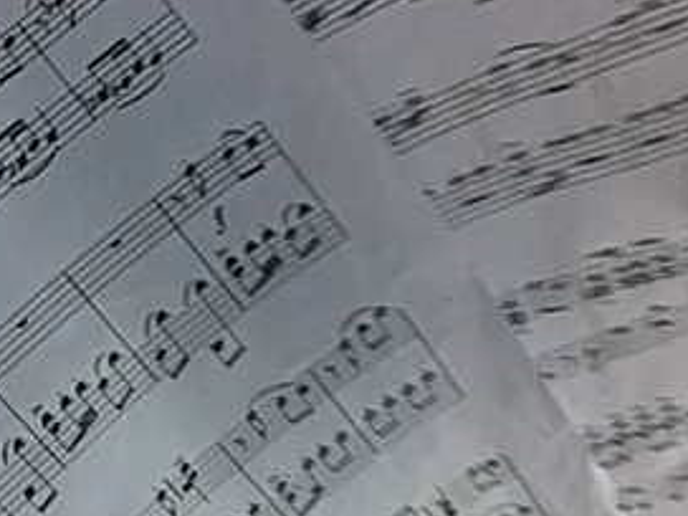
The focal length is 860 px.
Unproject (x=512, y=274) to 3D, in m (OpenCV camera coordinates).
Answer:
(0.031, 0.003, 0.158)

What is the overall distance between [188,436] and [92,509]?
27 mm

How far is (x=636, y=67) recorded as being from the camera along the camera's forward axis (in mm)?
128

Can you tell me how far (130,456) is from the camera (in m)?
0.177

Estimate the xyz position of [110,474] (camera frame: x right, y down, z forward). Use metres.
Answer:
(-0.049, 0.046, 0.174)

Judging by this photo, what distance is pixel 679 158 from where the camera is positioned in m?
0.134

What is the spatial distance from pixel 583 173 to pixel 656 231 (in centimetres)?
1.7

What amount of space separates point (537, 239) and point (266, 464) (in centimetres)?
8.1

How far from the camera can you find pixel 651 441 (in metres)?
0.169

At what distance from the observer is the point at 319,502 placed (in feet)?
0.634

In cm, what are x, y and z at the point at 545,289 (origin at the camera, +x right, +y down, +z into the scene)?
(3.7, 0.6, 15.7)

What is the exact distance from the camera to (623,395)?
0.166 metres

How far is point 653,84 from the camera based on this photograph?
0.128 metres

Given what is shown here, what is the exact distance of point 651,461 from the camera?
17.2cm

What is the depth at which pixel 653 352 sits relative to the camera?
15.8cm
